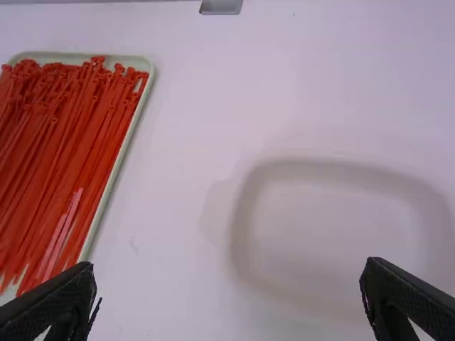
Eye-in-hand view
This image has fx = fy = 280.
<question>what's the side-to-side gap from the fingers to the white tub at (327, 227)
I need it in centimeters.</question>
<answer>Right: 9.6 cm.</answer>
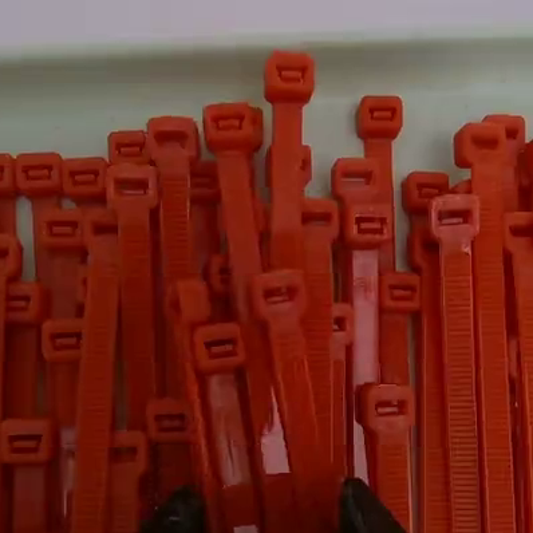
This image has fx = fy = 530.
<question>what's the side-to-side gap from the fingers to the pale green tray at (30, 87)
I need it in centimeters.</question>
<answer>Left: 5.0 cm.</answer>
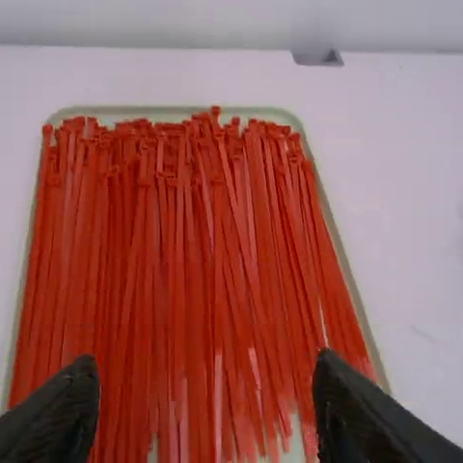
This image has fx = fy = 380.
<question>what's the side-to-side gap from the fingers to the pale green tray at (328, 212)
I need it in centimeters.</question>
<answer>Right: 11.2 cm.</answer>
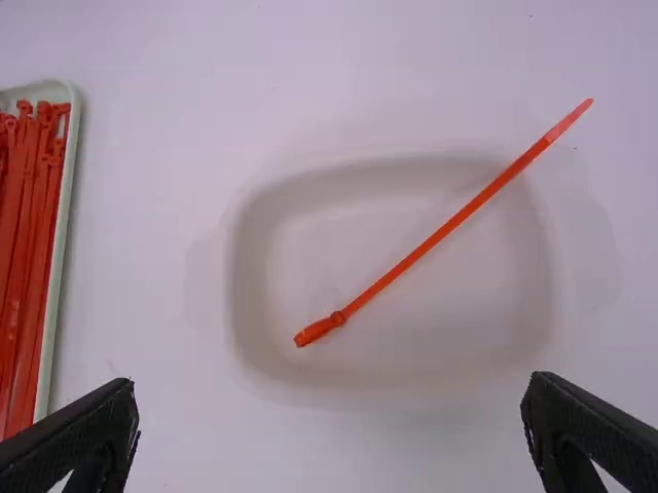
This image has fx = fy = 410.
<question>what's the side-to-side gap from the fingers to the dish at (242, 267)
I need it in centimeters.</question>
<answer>Left: 5.7 cm.</answer>
